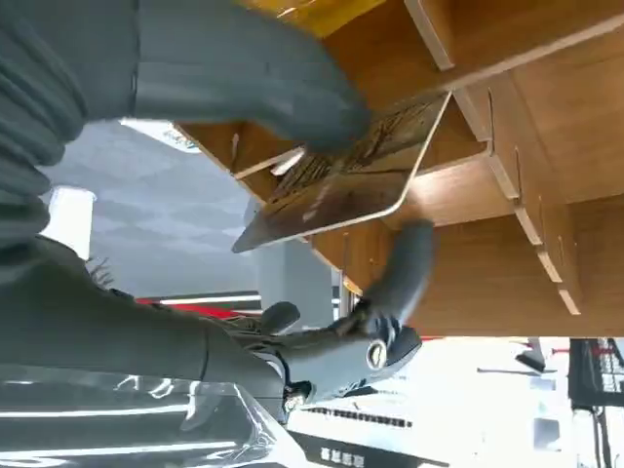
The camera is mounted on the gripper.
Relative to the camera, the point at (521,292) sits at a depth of 189 mm.
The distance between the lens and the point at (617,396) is 816 mm.
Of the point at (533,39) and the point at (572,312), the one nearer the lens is the point at (533,39).
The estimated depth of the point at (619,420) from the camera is 1542 mm.
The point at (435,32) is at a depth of 94 mm.
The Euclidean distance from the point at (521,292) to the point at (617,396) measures 872 mm.
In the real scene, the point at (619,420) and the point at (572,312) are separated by 1872 mm, point to point.
